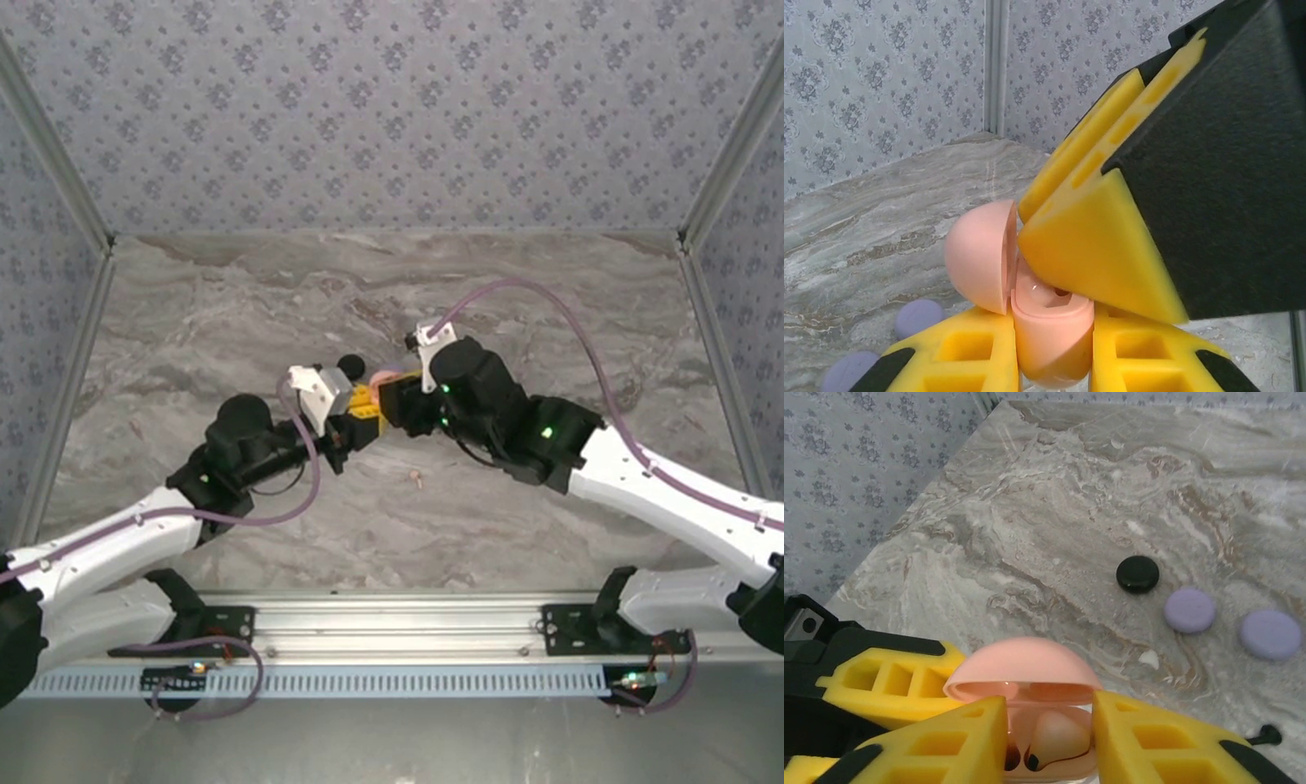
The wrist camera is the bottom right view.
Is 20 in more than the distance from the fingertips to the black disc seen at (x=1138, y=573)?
yes
